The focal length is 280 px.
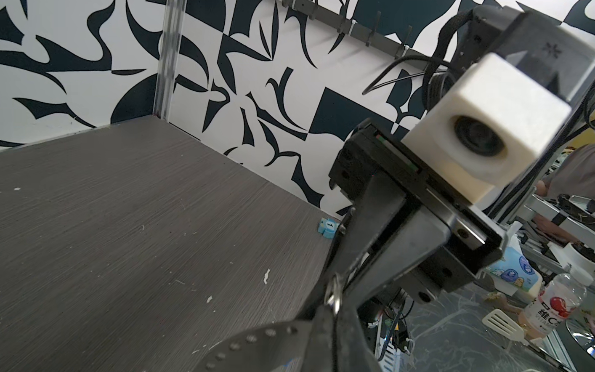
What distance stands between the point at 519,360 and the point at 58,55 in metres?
1.170

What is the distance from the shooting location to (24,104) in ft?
2.106

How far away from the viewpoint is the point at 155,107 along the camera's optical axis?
944 millimetres

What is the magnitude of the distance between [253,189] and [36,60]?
1.648 feet

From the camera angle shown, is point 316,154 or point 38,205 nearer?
point 38,205

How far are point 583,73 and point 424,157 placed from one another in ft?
0.256

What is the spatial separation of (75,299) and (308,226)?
44.9 cm

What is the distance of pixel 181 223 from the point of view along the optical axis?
622mm

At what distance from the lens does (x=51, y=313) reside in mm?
433

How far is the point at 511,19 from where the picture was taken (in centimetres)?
12.8

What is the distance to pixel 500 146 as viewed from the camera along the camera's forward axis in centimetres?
8.4

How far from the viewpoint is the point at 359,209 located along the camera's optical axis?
138 millimetres

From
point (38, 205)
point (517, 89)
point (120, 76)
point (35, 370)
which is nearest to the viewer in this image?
point (517, 89)

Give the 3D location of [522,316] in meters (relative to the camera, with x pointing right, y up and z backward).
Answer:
(0.568, -0.308, -0.669)

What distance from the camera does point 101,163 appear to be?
683mm

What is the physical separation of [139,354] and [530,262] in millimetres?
1258

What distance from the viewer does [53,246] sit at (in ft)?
1.656

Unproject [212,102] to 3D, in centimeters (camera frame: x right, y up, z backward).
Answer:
(-25.6, 24.6, -89.8)

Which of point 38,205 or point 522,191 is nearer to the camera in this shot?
point 38,205

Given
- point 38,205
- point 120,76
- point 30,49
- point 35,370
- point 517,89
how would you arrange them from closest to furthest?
point 517,89
point 35,370
point 38,205
point 30,49
point 120,76

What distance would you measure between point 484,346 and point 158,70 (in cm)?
109.3

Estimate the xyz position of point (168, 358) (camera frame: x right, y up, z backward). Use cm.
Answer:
(-17.0, -21.7, -43.0)

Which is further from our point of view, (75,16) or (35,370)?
(75,16)
